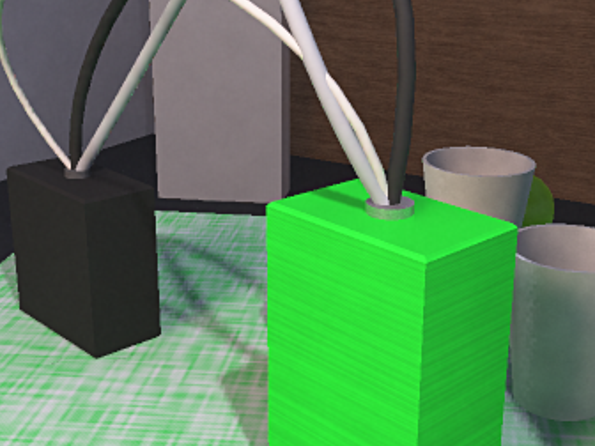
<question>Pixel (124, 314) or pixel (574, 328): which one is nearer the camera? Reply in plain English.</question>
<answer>That's pixel (574, 328).</answer>
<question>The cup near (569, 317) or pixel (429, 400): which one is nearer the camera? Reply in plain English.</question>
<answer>That's pixel (429, 400).</answer>
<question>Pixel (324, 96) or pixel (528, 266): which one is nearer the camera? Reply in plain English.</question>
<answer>That's pixel (324, 96).</answer>
